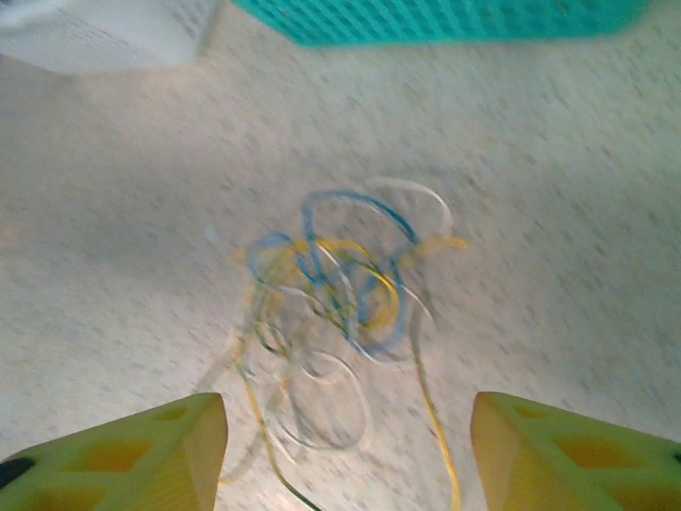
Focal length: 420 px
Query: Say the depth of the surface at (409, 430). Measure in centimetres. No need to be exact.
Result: 19 centimetres
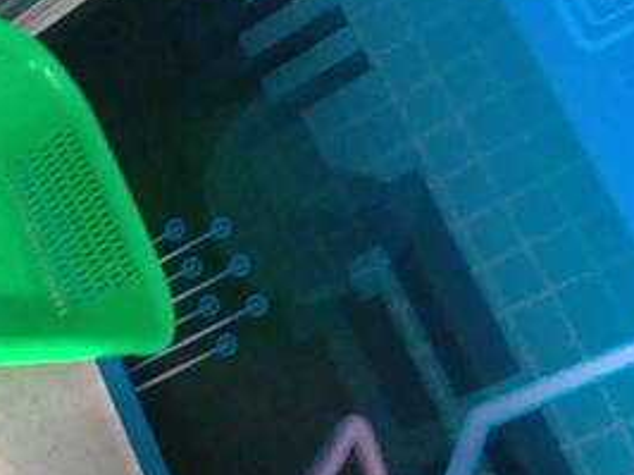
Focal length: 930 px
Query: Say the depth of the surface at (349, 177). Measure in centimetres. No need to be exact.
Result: 77 centimetres
